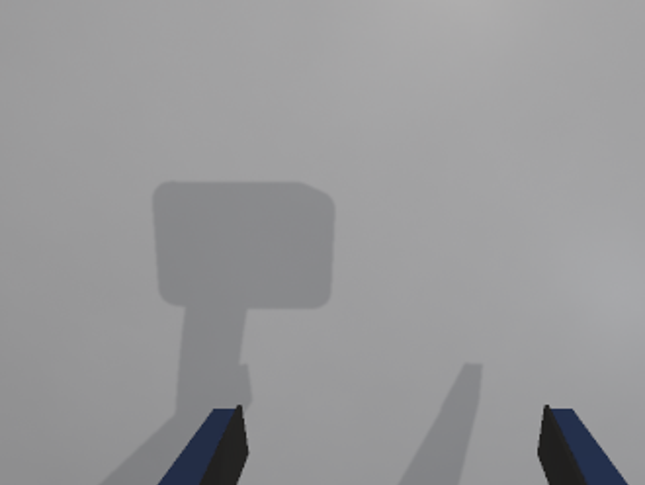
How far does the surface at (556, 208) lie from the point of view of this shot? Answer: 15.0 cm
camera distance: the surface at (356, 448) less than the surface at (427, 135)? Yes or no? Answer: No
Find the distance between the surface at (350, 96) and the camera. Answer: 14.7 cm
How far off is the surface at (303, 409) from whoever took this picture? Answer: 18.7 cm
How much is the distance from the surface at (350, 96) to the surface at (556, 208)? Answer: 7.4 cm
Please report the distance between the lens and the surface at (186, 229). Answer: 16.7 cm
